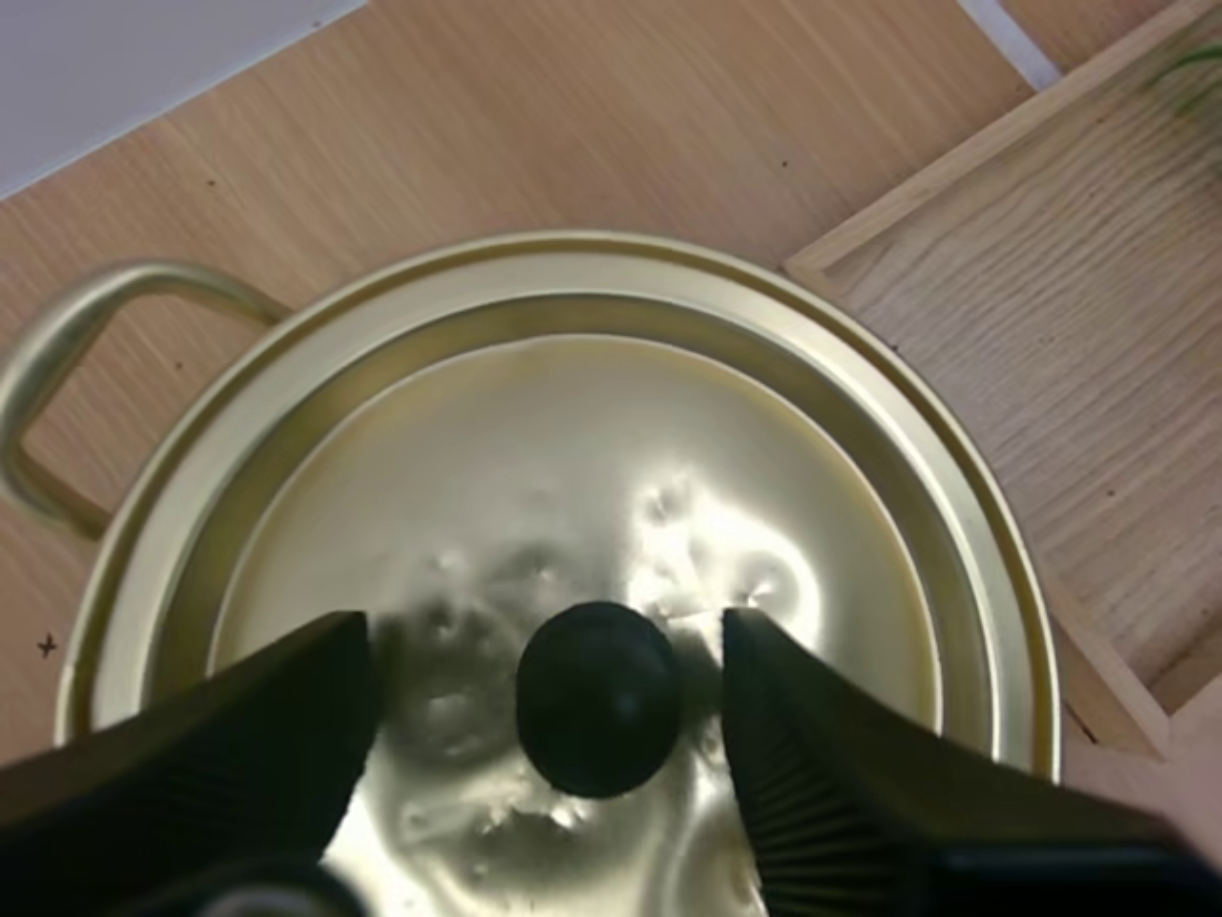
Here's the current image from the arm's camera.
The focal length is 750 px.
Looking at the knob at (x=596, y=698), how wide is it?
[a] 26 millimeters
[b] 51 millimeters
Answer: a
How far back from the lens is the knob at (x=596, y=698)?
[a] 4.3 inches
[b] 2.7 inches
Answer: a
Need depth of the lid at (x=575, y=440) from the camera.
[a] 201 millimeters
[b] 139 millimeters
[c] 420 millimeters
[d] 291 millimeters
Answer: b
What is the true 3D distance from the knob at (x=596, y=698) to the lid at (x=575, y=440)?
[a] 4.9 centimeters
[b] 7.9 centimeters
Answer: a
